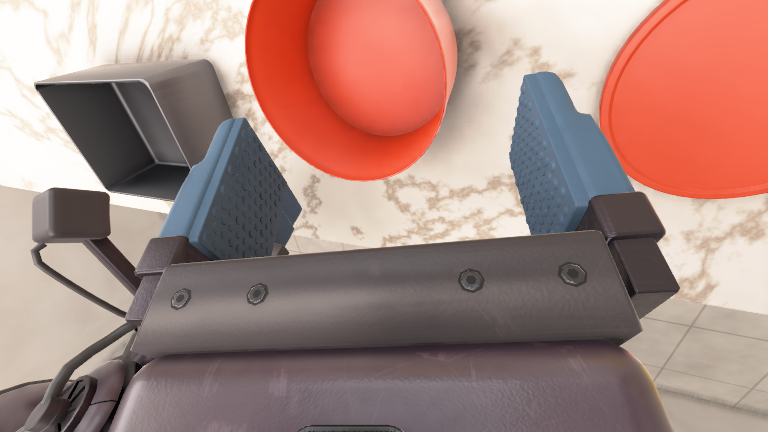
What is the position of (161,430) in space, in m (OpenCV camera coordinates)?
(-0.038, 0.036, 0.057)

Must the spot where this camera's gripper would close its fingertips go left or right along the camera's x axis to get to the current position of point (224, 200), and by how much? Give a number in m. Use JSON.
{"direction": "left", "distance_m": 0.050}

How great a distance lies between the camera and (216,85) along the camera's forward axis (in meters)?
0.338

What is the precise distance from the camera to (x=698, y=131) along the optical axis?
21.9cm

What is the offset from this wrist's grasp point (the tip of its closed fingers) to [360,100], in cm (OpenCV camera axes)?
(-2.1, -7.3, 17.0)

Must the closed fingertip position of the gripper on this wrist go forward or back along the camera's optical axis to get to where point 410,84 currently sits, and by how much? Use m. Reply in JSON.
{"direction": "forward", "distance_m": 0.146}

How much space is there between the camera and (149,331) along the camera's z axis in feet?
0.226

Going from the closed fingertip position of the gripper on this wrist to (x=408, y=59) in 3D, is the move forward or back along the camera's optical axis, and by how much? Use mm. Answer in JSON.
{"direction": "forward", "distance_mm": 135}

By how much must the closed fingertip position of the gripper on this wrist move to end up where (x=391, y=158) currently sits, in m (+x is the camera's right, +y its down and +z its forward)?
(0.006, -0.017, 0.144)

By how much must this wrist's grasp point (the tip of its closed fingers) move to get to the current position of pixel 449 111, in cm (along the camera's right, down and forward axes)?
(5.4, -5.7, 14.9)

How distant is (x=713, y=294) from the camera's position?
289 millimetres

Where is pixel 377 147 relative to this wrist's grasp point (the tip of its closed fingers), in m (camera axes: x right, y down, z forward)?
(-0.006, -0.031, 0.168)

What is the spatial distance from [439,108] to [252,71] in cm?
14.6

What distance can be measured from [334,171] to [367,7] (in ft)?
0.411

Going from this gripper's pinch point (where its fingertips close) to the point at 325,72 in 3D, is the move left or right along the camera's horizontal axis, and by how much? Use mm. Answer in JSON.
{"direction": "left", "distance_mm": 52}

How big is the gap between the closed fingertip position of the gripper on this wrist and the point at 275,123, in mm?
167

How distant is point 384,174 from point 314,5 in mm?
145

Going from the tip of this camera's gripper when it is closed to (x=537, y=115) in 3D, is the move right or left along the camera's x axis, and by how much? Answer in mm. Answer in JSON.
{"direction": "right", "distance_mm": 44}

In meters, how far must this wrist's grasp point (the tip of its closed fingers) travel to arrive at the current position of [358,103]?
0.188

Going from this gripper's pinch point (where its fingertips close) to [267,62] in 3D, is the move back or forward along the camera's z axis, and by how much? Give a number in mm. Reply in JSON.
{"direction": "forward", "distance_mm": 123}
